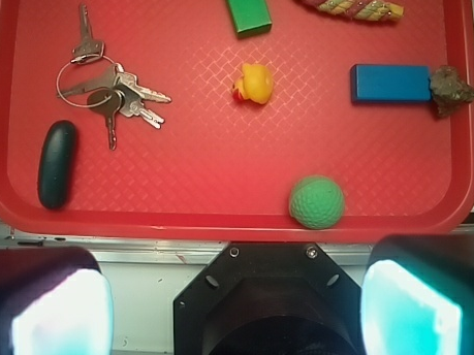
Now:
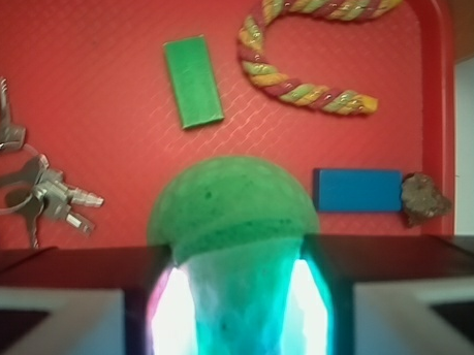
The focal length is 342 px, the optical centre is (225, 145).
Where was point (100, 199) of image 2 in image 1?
[168, 98]
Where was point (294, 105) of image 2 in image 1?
[331, 15]
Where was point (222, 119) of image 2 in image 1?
[270, 25]
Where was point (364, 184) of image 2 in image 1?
[396, 76]
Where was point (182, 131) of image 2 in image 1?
[235, 40]
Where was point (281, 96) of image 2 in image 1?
[319, 6]
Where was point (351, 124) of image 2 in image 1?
[381, 30]
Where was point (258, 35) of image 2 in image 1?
out of view
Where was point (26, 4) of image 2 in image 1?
out of view
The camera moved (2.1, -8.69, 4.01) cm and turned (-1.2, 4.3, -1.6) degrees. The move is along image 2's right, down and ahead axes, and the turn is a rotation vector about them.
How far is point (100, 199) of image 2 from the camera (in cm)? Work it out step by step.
Match in image 1: (168, 98)
Lens distortion: small
Corrected for the turn = (168, 98) rotated by (1.2, -4.3, 1.6) degrees = (142, 88)
Parallax in y = 88 − 199 = -111 px
Pixels from centre = 88 − 145 = -57 px
Depth = (focal length × move down − pixels from centre × move ahead) / parallax = (342 × (-8.69) − (-57) × 4.01) / (-111) = (-2971.98 − (-228.57)) / (-111) = -2743.41 / (-111) = 24.7 cm
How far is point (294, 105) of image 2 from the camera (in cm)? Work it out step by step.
Match in image 1: (331, 15)
Lens distortion: small
Corrected for the turn = (331, 15) rotated by (1.2, -4.3, 1.6) degrees = (308, 12)
Parallax in y = 12 − 105 = -93 px
Pixels from centre = 12 − 145 = -133 px
Depth = (focal length × move down − pixels from centre × move ahead) / parallax = (342 × (-8.69) − (-133) × 4.01) / (-93) = (-2971.98 − (-533.33)) / (-93) = -2438.65 / (-93) = 26.2 cm
